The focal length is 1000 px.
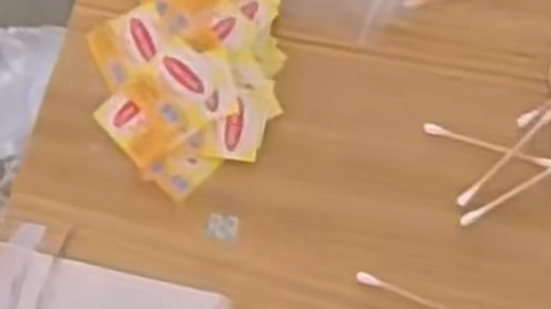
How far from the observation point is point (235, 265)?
507 mm

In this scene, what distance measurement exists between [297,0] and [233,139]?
0.086 meters

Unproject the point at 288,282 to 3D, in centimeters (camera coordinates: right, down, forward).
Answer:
(0.7, 6.4, 50.0)

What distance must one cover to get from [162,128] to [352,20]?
0.117 m

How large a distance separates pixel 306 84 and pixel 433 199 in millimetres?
90

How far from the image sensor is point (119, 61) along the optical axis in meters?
0.546

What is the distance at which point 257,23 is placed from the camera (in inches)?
21.28

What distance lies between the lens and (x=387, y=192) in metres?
0.512

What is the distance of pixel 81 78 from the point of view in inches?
21.39

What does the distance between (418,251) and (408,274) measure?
0.041 feet

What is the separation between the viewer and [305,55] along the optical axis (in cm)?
53.7

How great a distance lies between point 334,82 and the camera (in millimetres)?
532

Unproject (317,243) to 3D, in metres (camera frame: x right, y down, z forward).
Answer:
(0.021, 0.045, 0.507)

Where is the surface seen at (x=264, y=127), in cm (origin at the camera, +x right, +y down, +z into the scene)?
(-0.6, -1.4, 52.7)

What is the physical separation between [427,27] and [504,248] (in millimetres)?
128

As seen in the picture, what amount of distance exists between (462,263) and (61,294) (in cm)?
20.4

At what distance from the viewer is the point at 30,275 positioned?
1.676ft

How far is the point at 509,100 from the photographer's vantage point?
0.523 m
